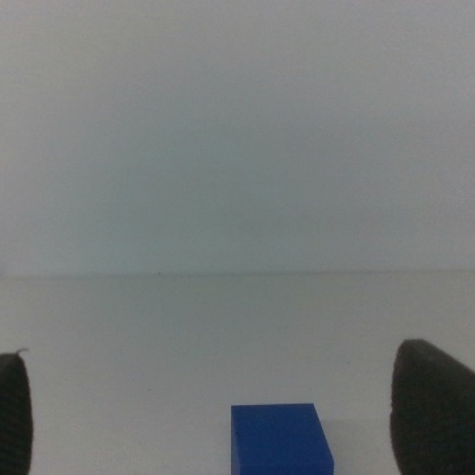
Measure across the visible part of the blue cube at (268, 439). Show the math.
Real size ~ 5.2 cm
Opposite edges: (232, 439), (325, 439)
Apparent size = 325 - 232 = 93 px
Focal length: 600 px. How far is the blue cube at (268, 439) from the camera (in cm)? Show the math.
Distance from the camera = focal length * real size / apparent size = 600 * 5.2 / 93 = 33.5 cm
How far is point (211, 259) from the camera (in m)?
0.650
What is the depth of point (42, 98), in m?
0.586
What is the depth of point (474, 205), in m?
0.625
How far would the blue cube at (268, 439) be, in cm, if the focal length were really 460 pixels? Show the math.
Distance from the camera = focal length * real size / apparent size = 460 * 5.2 / 93 = 25.7 cm
